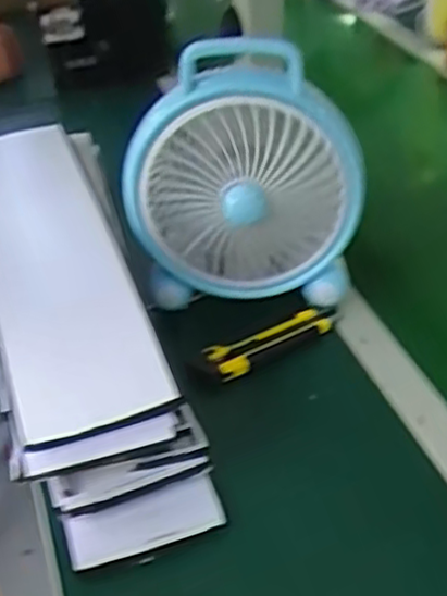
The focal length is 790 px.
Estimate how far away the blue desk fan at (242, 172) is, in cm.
72.3
